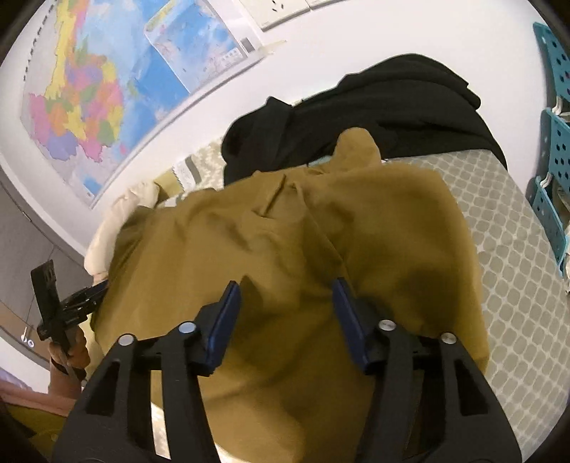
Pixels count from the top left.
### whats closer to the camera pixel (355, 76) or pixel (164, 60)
pixel (355, 76)

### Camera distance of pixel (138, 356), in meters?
0.059 m

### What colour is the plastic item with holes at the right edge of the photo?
Teal blue

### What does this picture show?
Clothes, including a large rumpled one in front, are laid on a patterned surface next to a white wall with a map on it, with black gripper parts in the foreground.

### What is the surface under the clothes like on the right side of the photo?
Pale with a repeating geometric pattern

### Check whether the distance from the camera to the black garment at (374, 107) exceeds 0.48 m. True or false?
false

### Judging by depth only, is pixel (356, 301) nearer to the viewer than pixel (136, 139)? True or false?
true

